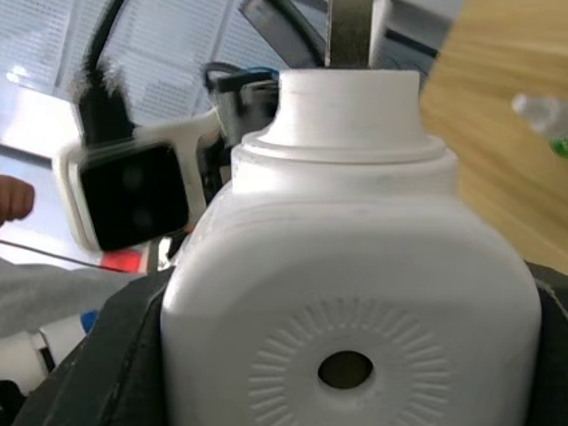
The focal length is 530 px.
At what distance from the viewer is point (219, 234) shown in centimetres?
7.4

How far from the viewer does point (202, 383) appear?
2.99 inches

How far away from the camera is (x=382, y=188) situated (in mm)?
74

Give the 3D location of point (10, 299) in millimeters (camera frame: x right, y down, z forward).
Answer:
(-378, 120, 720)

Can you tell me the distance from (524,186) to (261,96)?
34.6 cm

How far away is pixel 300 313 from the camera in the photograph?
74 mm

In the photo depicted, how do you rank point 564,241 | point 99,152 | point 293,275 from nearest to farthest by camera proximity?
point 293,275 → point 99,152 → point 564,241

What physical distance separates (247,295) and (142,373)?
18mm

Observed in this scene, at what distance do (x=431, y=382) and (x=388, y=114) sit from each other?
0.04 metres

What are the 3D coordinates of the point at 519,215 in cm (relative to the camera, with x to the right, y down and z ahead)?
(21.3, 0.3, 46.8)

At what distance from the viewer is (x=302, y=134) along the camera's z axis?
0.252 feet

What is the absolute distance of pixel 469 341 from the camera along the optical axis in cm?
7.4

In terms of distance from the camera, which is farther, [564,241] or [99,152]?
[564,241]

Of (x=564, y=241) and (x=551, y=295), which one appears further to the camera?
(x=564, y=241)

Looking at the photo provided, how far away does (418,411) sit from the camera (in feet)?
0.26

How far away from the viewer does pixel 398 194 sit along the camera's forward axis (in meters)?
0.07

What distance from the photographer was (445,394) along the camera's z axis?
77mm

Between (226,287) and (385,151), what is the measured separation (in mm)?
29

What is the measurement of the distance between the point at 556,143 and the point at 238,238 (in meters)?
0.37

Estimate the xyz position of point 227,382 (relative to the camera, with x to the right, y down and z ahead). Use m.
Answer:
(-0.008, 0.025, 0.076)

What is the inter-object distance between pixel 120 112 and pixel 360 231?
0.520 feet

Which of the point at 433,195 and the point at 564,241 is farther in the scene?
the point at 564,241

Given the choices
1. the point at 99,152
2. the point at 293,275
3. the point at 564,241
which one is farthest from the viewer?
the point at 564,241
